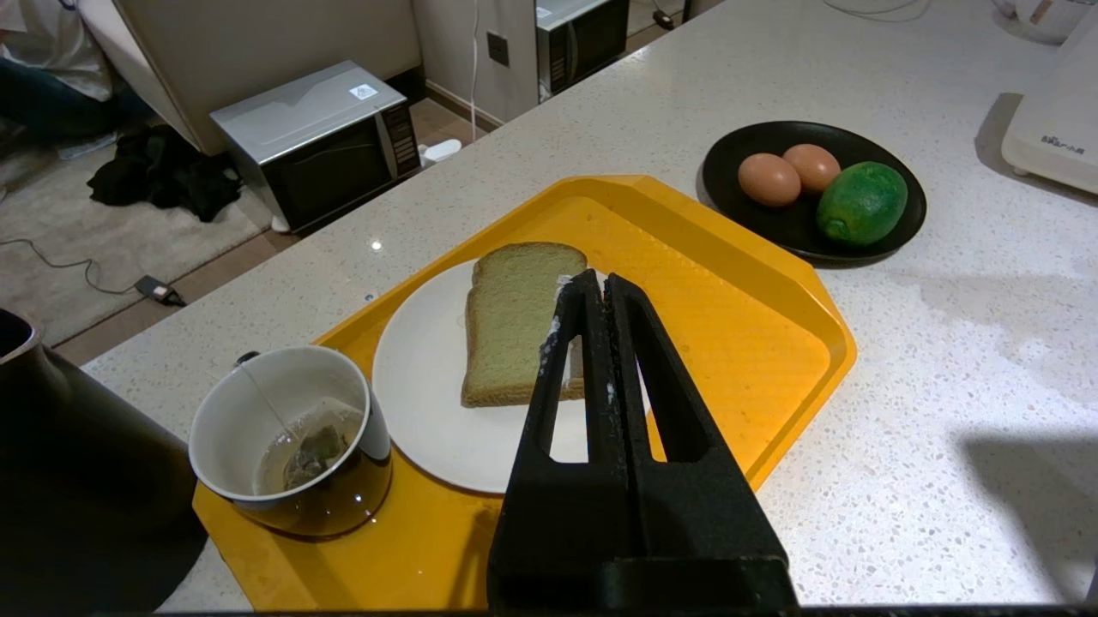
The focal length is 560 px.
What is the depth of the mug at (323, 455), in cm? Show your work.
True span ≈ 11.8 cm
Opposite edges: (220, 381), (383, 499)
Apparent span = √((383 - 220)² + (499 - 381)²) = 201 px
Distance from the camera = focal length × true span / apparent span = 560 × 11.8 / 201 = 32.9 cm
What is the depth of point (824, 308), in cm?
43.4
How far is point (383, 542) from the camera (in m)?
0.344
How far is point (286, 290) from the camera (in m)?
0.485
